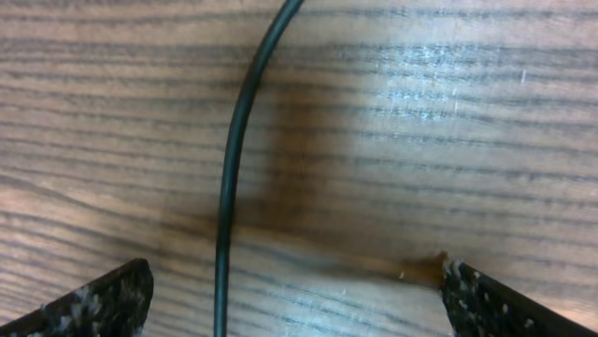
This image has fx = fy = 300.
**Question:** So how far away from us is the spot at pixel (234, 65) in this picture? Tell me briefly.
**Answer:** Maybe 91 mm.

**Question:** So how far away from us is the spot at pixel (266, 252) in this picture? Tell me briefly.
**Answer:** Maybe 100 mm.

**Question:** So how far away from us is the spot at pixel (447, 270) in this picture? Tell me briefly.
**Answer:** Maybe 92 mm.

